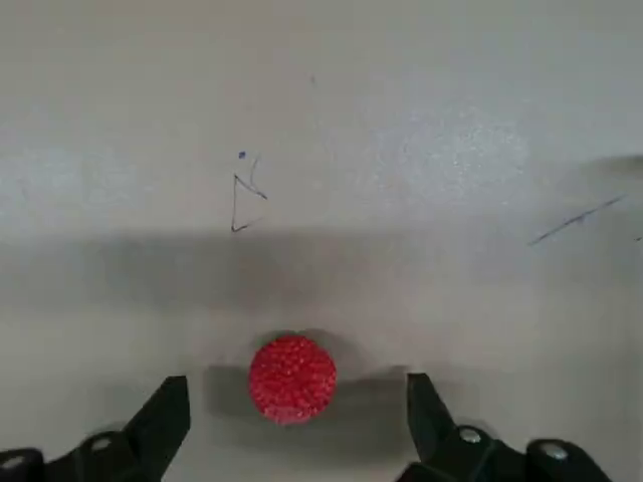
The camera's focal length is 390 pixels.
Input: Please tell me the depth of the spot at pixel column 187, row 438 as seen from the camera. Answer in m.
Output: About 0.160 m.
Input: How far away does the spot at pixel column 338, row 265 sit from the point where this was shot? Answer in m.
Output: About 0.154 m.
Input: For the log: distance between the spot at pixel column 187, row 438 and the spot at pixel column 365, row 287? Answer in m.
Output: About 0.097 m.
Input: Work out how far the spot at pixel column 110, row 216 is from the camera's viewpoint. Answer in m.
Output: About 0.155 m.
